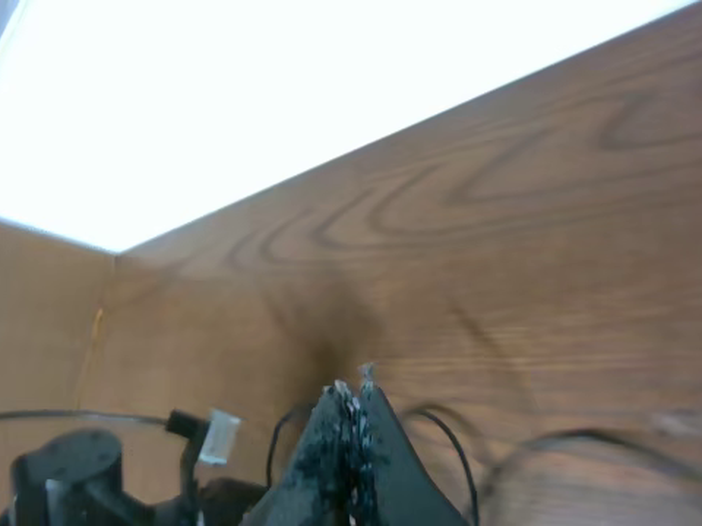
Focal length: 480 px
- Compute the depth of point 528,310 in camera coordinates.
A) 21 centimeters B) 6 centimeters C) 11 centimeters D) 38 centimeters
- D)
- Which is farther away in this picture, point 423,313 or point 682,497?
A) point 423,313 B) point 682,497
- A)
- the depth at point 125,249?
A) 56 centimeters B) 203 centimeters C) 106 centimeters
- C)
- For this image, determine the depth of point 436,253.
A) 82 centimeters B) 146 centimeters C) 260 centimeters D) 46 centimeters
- D)
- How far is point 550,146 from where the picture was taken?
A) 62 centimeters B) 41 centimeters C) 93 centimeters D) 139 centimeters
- B)
